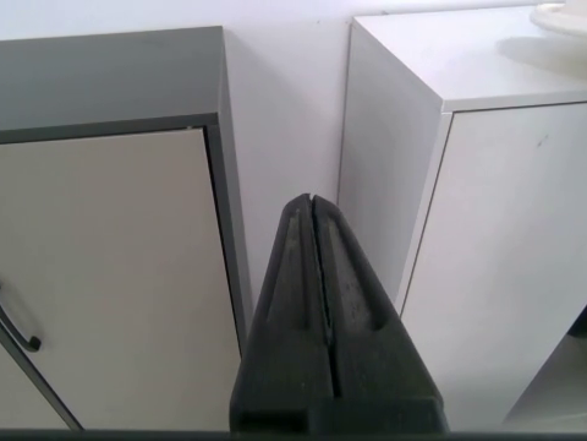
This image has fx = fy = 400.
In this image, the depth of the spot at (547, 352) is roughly 21.1 in.
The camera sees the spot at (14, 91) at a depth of 13.2 in.
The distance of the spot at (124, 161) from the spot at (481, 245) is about 13.0 in.
